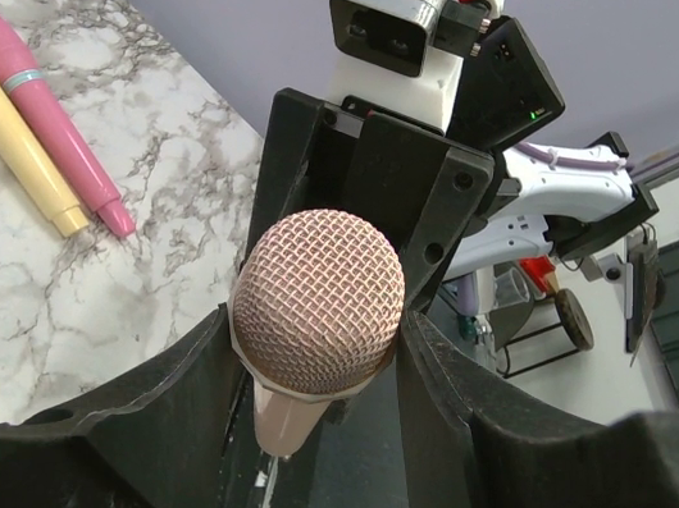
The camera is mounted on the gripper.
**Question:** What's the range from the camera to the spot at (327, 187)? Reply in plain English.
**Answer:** The camera's distance to the spot at (327, 187) comes out to 23.2 centimeters.

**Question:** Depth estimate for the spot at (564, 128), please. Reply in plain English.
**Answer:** The camera is separated from the spot at (564, 128) by 74.9 centimeters.

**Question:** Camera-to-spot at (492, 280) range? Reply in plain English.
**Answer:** Relative to the camera, the spot at (492, 280) sits at a depth of 104.4 centimeters.

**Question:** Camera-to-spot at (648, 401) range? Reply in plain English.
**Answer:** The spot at (648, 401) lies at roughly 227.9 centimeters from the camera.

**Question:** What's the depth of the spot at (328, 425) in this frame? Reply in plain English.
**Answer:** Seen from the camera, the spot at (328, 425) lies at a depth of 63.3 centimeters.

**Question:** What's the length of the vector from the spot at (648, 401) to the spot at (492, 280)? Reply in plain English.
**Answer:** The estimated distance from the spot at (492, 280) to the spot at (648, 401) is 177.5 centimeters.

